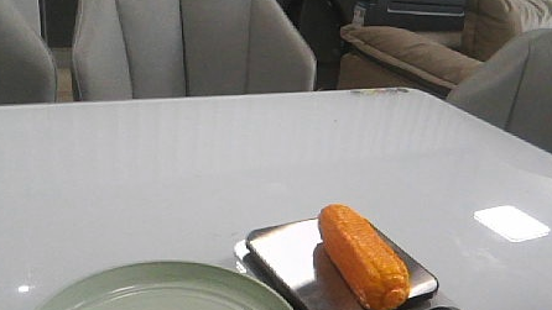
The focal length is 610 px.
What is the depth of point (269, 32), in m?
1.243
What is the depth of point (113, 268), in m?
0.493
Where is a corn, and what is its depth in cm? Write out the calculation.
Location: (374, 272)
Edge pixels: (340, 271), (384, 241)
Size in pixels = √((384 - 340)² + (271 - 241)²) = 53 px
Real size ≈ 4.5 cm
Distance = focal length × real size / size in pixels = 610 × 4.5 / 53 = 51.8 cm
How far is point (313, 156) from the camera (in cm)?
83.5
